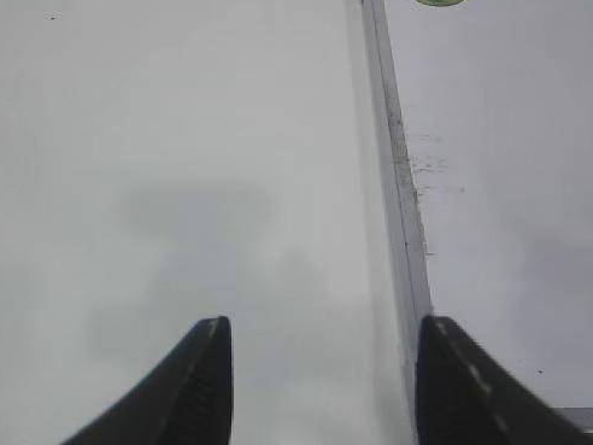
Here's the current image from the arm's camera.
**Question:** 50cm: is the spot at pixel (131,326) farther than that from the camera?
**Answer:** No.

**Question:** From the camera's viewpoint, is the spot at pixel (112,197) closer in than the spot at pixel (70,426)?
**Answer:** No.

**Question:** How do the spot at pixel (76,60) and the spot at pixel (21,236) compare, which is closer to the camera?
**Answer:** The spot at pixel (21,236).

**Question:** Depth to the spot at pixel (224,226), please.
**Answer:** 38.7cm.

**Question:** Range to the spot at pixel (556,75)?
**Answer:** 45.6cm.

**Question:** How far does the spot at pixel (224,226) sit from the spot at pixel (21,236)?
**Answer:** 12.9cm.

**Question:** What is the Euclidean distance between the spot at pixel (556,75) and the spot at pixel (76,60)?
**Answer:** 38.6cm.

